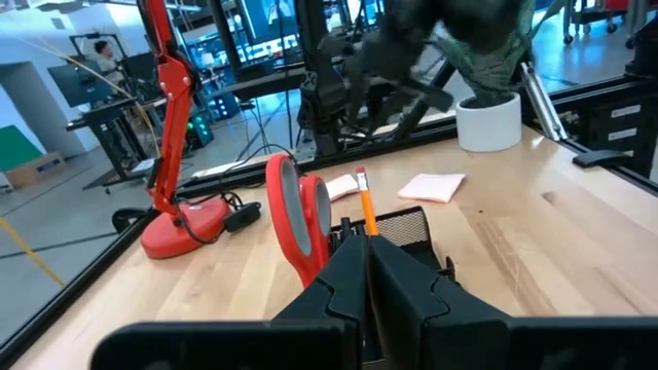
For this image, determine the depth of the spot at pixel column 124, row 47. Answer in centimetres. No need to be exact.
451 cm
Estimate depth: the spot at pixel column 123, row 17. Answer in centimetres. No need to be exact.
444 cm
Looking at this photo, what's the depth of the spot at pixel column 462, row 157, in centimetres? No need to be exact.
54 cm
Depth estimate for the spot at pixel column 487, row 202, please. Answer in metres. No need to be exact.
0.41 m
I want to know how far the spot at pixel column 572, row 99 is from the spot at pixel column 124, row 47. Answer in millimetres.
5399 mm
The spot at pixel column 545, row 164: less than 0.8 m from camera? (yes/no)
Yes
